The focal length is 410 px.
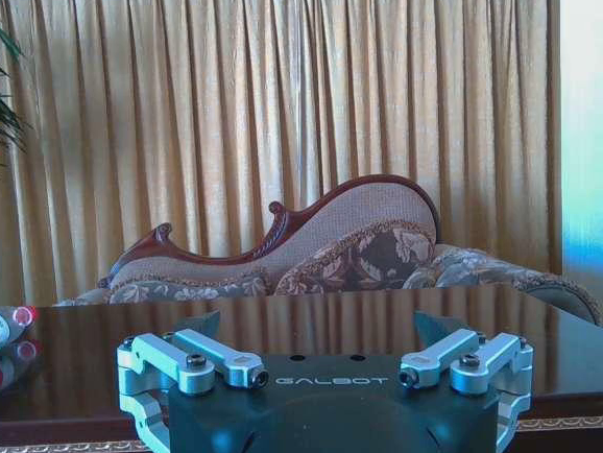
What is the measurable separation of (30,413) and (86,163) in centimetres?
238.5

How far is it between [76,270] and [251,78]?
5.338 feet

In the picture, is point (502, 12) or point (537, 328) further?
point (502, 12)

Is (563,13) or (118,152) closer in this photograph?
(563,13)

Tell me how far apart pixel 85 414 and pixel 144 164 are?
2.29m

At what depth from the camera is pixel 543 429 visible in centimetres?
42.4

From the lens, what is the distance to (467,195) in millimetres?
2596

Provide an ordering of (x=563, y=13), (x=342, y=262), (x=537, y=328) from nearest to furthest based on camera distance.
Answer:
(x=537, y=328)
(x=342, y=262)
(x=563, y=13)

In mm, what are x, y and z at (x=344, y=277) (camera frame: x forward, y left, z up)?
(1747, -185, -216)

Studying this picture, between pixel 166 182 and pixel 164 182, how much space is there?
13 mm

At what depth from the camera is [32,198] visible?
8.191ft

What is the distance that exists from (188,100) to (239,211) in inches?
29.20

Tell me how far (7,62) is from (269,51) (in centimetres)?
157.5

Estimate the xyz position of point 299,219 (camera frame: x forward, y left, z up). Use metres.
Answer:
(2.043, 0.008, 0.034)

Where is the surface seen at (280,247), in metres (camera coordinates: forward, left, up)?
(2.015, 0.105, -0.106)

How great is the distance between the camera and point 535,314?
2.165 ft

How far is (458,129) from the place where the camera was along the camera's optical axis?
255.9 cm

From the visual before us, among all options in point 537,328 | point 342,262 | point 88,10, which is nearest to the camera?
point 537,328

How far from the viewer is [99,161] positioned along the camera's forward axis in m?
2.50

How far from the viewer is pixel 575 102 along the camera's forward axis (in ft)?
6.68

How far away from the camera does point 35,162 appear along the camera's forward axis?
248.0cm

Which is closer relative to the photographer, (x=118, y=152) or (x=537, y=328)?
(x=537, y=328)

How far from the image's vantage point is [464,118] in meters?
2.56
